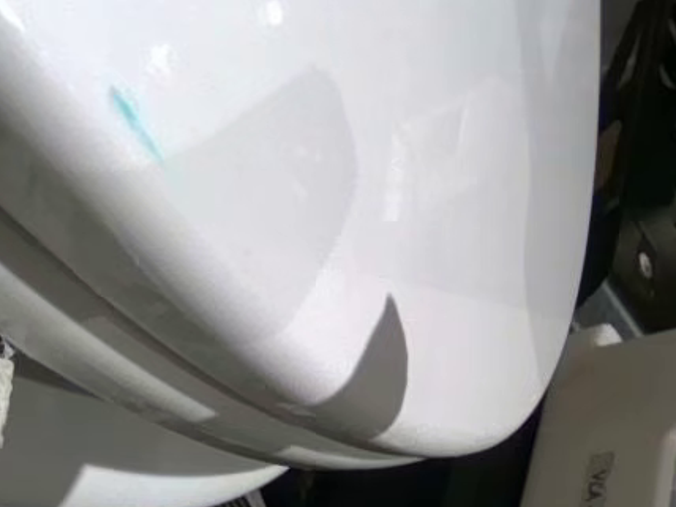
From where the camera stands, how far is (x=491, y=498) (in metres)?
0.390

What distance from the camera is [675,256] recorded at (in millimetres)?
543

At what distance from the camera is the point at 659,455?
0.374 m

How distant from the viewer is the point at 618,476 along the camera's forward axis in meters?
0.374

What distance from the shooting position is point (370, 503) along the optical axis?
42.5 centimetres

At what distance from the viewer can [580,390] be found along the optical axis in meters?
0.420
